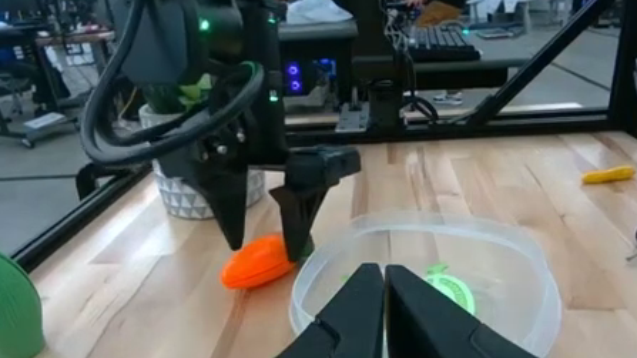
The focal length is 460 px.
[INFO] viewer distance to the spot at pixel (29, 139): 374.2 cm
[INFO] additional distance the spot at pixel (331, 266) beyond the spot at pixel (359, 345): 32.4 cm
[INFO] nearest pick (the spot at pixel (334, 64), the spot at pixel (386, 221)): the spot at pixel (386, 221)
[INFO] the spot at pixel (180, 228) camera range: 52.9 cm
